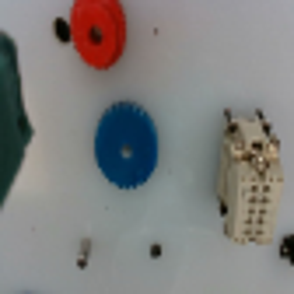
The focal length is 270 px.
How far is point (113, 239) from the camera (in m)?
0.301
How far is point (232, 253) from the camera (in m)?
0.278
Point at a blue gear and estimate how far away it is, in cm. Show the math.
Position in the image: (127, 141)
Edges: (126, 103), (126, 187)
Size in pixels = 187 − 103 = 84 px
True size ≈ 8.5 cm
Depth = focal length × true size ÷ size in pixels = 270 × 8.5 ÷ 84 = 27.3 cm
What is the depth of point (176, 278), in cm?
29.8
